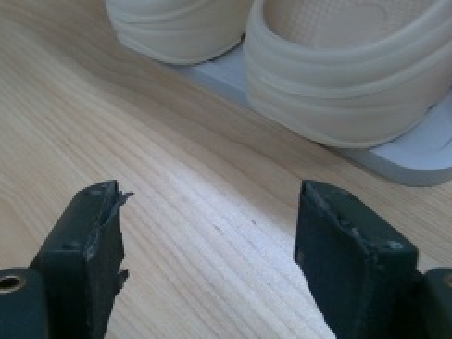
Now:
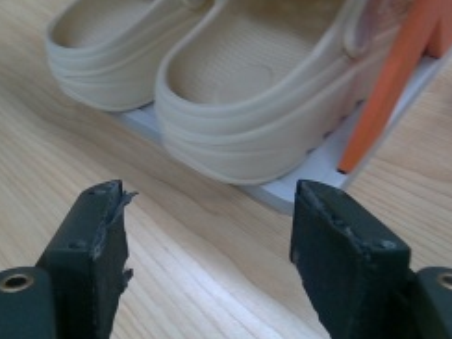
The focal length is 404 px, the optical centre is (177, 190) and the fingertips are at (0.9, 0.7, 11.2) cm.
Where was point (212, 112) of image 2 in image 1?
[324, 57]
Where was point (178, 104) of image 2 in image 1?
[281, 47]
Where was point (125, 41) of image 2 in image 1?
out of view
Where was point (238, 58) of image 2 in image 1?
out of view
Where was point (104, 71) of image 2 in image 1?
[171, 16]
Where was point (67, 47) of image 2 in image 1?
out of view
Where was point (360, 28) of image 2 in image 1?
out of view
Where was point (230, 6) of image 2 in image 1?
out of view
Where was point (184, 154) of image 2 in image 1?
[278, 110]
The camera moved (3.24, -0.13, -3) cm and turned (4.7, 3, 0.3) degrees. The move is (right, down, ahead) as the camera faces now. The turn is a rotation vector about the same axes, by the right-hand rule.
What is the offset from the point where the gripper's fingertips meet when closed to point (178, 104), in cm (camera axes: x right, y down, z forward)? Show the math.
Same point in image 1: (281, 47)
Lens distortion: small
Without the rotation = (281, 47) rotated by (-4.7, -3, -0.3) degrees = (256, 84)
Shift in x = 256 − 178 = 78 px
Pixels from centre = 256 − 177 = 79 px
Depth = (focal length × move right − pixels from centre × move ahead) ÷ shift = (404 × 3.24 − 79 × (-3)) ÷ 78 = (1308.96 − (-237)) ÷ 78 = 1545.96 ÷ 78 = 19.8 cm
Right of the camera = (x − centre x) × depth ÷ focal length = (178 − 177) × 19.8 ÷ 404 = 0.0 cm
Down from the camera = (y − centre y) × depth ÷ focal length = (104 − 190) × 19.8 ÷ 404 = -4.2 cm
From the fingertips = (right, down, depth) − fingertips = (0.0, -4.2, 19.8) − (0.9, 0.7, 11.2) = (-0.9, -4.9, 8.6) cm
Between the fingers? no
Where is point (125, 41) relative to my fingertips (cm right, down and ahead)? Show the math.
Same point in image 1: out of view, so can't triangulate
Depth ≈ 24.2 cm
Right of the camera = (x − centre x) × depth ÷ focal length = (125 − 177) × 24.2 ÷ 404 = -3.1 cm
Down from the camera = (y − centre y) × depth ÷ focal length = (41 − 190) × 24.2 ÷ 404 = -8.9 cm
From the fingertips = (right, down, depth) − fingertips = (-3.1, -8.9, 24.2) − (0.9, 0.7, 11.2) = (-4.0, -9.6, 13.0) cm
Between the fingers? no
